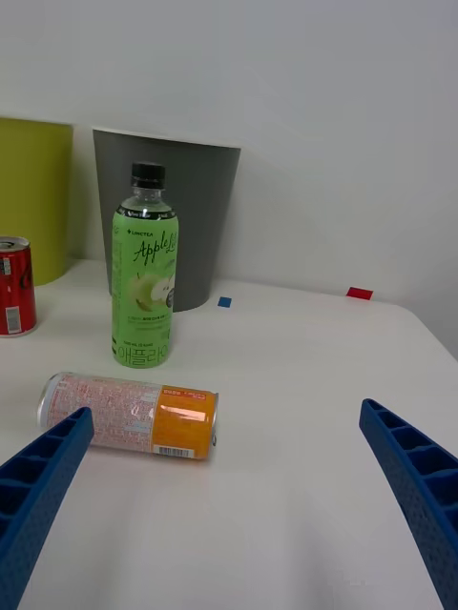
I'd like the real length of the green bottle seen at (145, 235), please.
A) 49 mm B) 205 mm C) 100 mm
B
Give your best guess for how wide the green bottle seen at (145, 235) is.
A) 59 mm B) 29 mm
A
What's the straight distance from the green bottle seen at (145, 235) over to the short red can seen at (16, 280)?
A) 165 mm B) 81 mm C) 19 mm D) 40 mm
A
